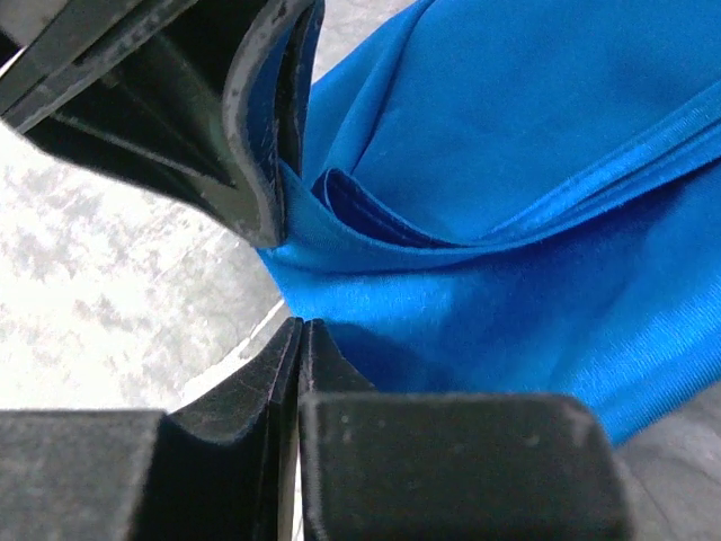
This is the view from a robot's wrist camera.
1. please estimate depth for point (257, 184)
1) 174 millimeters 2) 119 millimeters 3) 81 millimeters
2
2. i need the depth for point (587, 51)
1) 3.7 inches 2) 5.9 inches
2
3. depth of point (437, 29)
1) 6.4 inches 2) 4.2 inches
1
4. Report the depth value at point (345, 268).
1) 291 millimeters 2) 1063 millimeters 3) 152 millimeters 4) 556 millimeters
3
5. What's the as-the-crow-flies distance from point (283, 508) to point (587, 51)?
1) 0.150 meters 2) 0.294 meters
1
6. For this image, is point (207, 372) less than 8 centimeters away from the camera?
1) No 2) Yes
1
